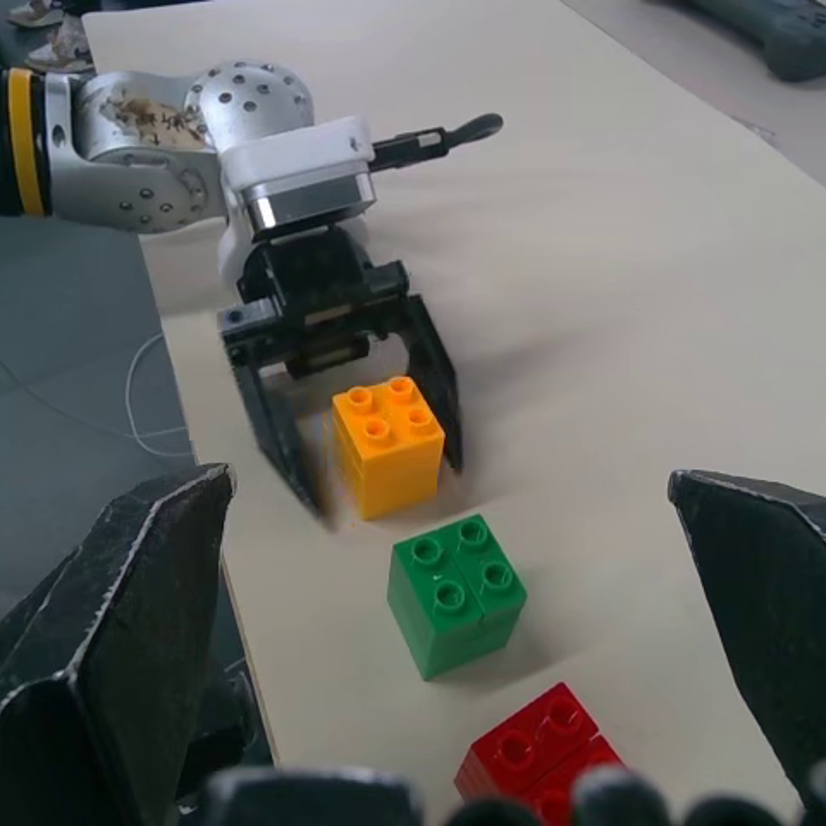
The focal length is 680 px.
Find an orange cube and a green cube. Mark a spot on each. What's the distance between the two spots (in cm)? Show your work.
Orange cube: pixel (388, 431), depth ≈ 22.4 cm
Green cube: pixel (456, 594), depth ≈ 19.7 cm
Offset across the image ≈ 5.1 cm
Depth offset = 22.4 - 19.7 = 2.7 cm
Distance = √(offset across the image² + depth offset²) = √(5.1² + 2.7²) = 5.8 cm
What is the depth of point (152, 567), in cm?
7.1
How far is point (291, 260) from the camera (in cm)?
25.6
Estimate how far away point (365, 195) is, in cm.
24.2
